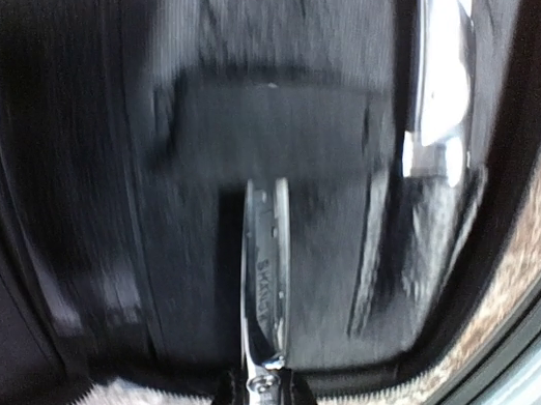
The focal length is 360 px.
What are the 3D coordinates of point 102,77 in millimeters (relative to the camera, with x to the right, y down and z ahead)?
(-29, -21, 54)

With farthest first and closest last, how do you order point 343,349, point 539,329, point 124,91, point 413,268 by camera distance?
point 539,329 → point 343,349 → point 413,268 → point 124,91

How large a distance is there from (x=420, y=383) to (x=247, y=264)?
0.12 meters

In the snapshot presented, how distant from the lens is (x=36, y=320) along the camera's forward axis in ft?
0.25

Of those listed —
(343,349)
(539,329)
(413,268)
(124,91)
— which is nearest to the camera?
(124,91)

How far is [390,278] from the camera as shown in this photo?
8.1 cm

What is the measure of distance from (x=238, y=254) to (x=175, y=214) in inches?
0.65

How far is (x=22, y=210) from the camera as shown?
2.40 inches

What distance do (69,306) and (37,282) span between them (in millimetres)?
10

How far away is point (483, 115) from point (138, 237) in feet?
0.26

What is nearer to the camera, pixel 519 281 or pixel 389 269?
pixel 389 269

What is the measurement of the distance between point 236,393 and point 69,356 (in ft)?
0.16

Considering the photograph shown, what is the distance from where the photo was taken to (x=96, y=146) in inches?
2.35

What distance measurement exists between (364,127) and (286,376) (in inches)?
2.29

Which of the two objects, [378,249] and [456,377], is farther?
[456,377]

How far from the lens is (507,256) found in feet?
0.33

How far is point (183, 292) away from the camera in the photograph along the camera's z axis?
3.15 inches

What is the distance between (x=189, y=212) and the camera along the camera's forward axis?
69mm

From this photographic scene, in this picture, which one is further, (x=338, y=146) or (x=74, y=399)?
(x=74, y=399)

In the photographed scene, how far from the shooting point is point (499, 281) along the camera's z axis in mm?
104

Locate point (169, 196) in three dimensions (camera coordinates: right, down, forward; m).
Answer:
(-0.019, -0.001, 0.067)

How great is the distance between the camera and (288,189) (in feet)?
0.23

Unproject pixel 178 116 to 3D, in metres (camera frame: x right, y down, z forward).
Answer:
(-0.015, -0.014, 0.056)
